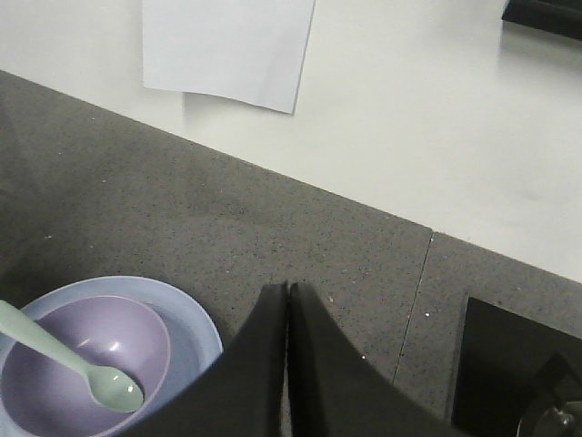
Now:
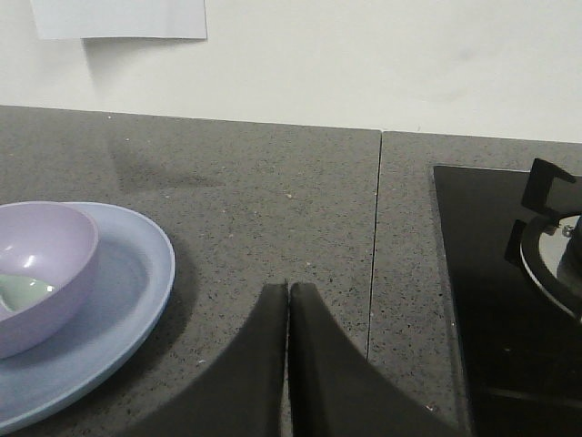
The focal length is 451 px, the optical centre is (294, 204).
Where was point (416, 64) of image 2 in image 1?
[480, 189]
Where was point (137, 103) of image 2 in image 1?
[218, 143]
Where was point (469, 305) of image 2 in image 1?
out of view
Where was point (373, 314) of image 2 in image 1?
out of view
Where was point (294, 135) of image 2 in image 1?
[350, 215]
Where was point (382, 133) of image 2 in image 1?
[432, 234]
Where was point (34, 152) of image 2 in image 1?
[124, 186]
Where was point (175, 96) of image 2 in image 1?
[253, 147]
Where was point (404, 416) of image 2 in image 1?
on the gripper
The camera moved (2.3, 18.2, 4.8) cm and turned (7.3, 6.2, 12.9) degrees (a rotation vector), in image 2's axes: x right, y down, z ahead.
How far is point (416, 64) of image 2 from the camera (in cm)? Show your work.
Match in image 1: (480, 189)
Lens distortion: small
With the camera's turn undone = (480, 189) rotated by (-7.3, -6.2, -12.9) degrees = (424, 211)
Parallax in y = 211 - 64 = 147 px
Pixels from centre = 211 - 204 = 7 px
Depth = (focal length × move down - pixels from centre × move ahead) / parallax = (451 × 18.2 - 7 × 4.8) / 147 = (8208.2 - 33.6) / 147 = 8174.6 / 147 = 55.6 cm
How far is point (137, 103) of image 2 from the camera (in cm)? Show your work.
Match in image 1: (218, 143)
Lens distortion: small
With the camera's turn undone = (218, 143) rotated by (-7.3, -6.2, -12.9) degrees = (162, 224)
Parallax in y = 224 - 103 = 121 px
Pixels from centre = 224 - 204 = 20 px
Depth = (focal length × move down - pixels from centre × move ahead) / parallax = (451 × 18.2 - 20 × 4.8) / 121 = (8208.2 - 96) / 121 = 8112.2 / 121 = 67.0 cm
